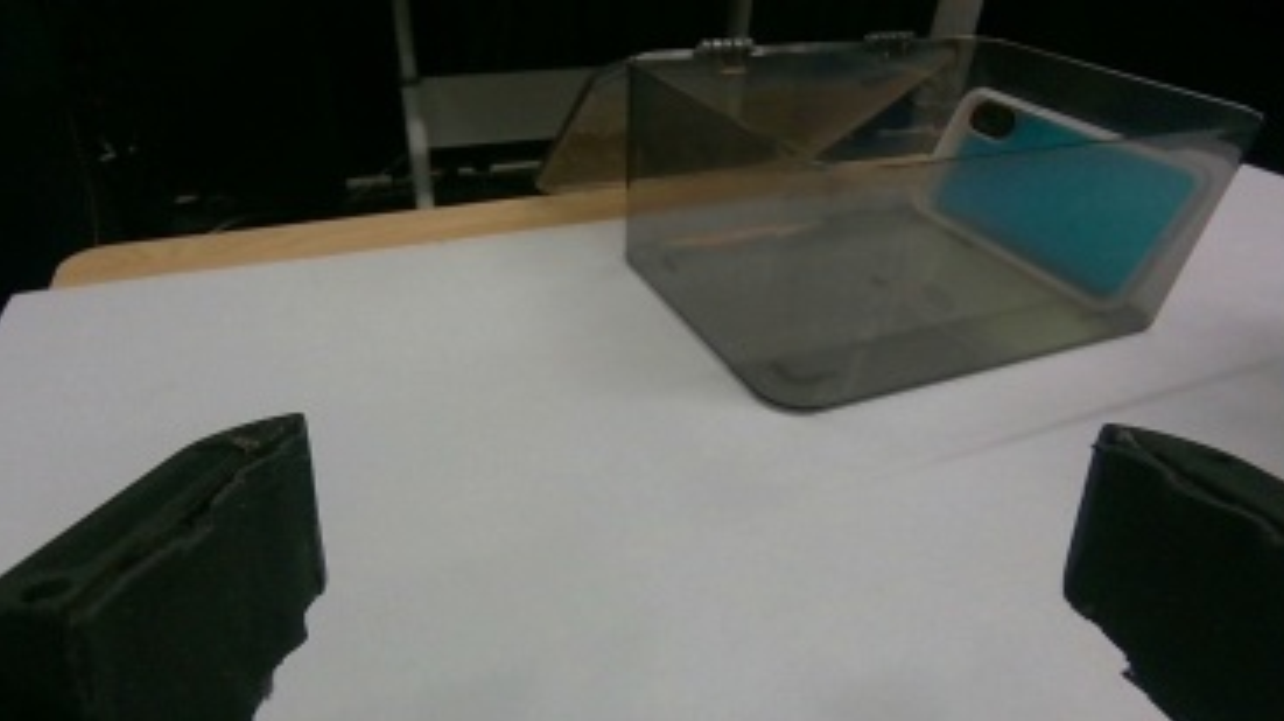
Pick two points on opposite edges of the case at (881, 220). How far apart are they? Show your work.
Real size ≈ 26.0 cm
Edges: (626, 231), (1213, 207)
Size in the image = √((1213 − 626)² + (231 − 207)²) = 587 px
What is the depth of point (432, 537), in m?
0.242
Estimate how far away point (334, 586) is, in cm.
22.4
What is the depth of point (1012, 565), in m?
0.241
